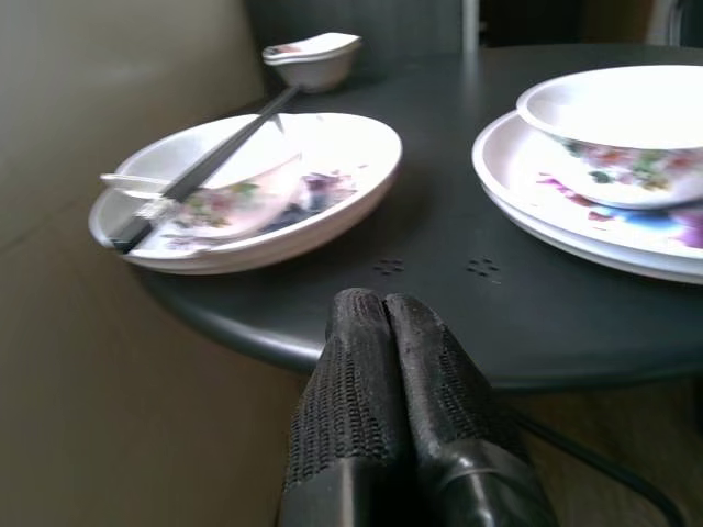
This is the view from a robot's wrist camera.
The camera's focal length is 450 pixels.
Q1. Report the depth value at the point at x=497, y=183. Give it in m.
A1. The camera is 0.234 metres from the point at x=497, y=183.

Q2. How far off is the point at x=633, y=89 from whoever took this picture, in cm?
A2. Estimated at 27.9 centimetres.

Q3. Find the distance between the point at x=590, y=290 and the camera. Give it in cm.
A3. Estimated at 21.0 centimetres.

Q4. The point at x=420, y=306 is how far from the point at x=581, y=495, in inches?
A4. That's roughly 34.8 inches.

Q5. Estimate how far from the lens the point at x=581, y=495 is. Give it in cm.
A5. The point at x=581, y=495 sits about 77.3 centimetres away.

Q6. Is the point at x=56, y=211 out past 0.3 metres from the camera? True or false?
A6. True.

